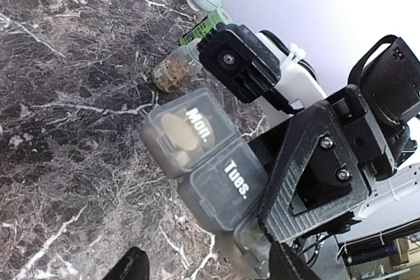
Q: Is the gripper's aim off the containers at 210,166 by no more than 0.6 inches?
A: no
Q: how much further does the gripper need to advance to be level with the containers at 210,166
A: Roughly 2.5 centimeters ahead of the tips.
